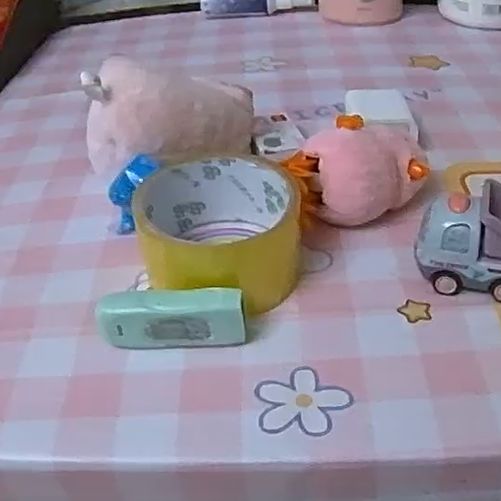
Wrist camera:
If I want to set a napkin beside the pink plush bird on the side away from the pale pink plush, which side of the pink plush bird is that in the image, left or right? Format: JSON
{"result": "right"}

If the gripper is at the image centre, which way, left or right, must it move in the image to reach the blue toy? Format: JSON
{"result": "left"}

In the picture, is moving to the white charger from the centre a move away from or towards the left edge? Format: JSON
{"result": "away from"}

For someone facing the lens head-on, which arm, left or right, could reach the white charger without crossing their body? Format: JSON
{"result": "left"}

If the picture were rotated 90 degrees to the left, would the blue toy sit below or above the pink plush bird? Format: JSON
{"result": "below"}

